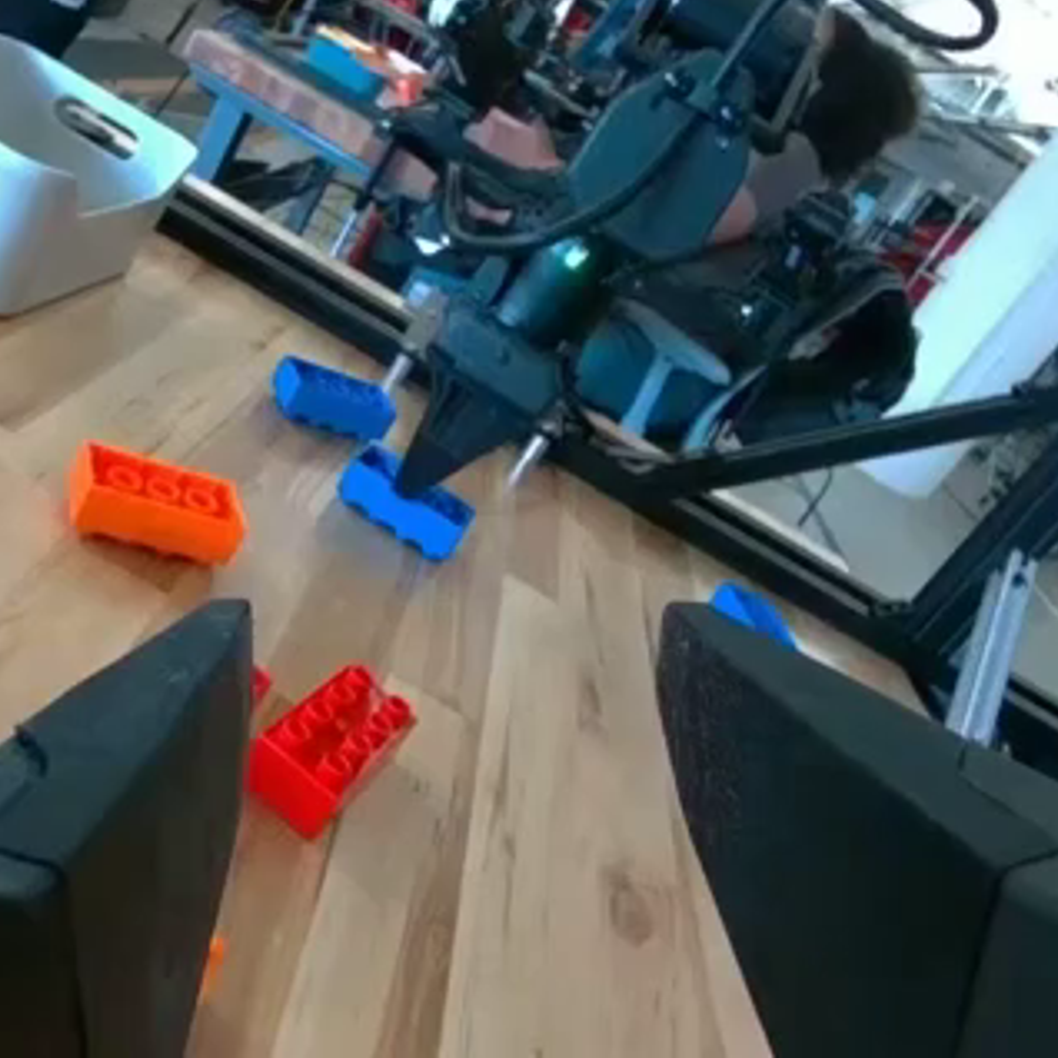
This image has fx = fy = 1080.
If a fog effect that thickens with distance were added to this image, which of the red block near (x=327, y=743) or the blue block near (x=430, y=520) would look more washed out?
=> the blue block
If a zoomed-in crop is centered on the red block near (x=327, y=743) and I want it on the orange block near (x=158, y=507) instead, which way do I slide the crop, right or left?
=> left
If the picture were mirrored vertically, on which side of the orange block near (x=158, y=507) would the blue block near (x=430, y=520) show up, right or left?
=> right
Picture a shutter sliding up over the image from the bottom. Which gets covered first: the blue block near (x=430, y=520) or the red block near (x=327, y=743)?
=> the red block
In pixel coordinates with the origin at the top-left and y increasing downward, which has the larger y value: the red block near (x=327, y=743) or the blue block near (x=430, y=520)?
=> the red block
